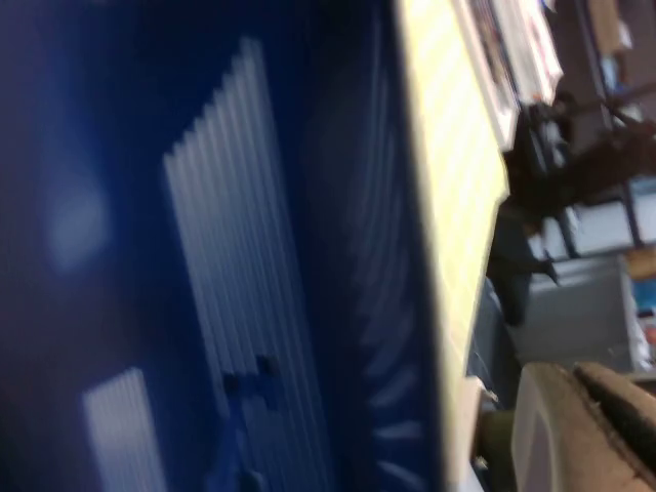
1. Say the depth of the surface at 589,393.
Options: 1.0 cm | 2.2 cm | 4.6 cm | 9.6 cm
9.6 cm
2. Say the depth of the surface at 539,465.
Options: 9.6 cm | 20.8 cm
9.6 cm
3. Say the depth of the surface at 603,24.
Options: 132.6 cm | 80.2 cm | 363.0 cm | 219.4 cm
219.4 cm
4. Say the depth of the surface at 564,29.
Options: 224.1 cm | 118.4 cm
224.1 cm
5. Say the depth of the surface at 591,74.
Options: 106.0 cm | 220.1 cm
220.1 cm
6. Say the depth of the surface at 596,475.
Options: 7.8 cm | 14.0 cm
7.8 cm
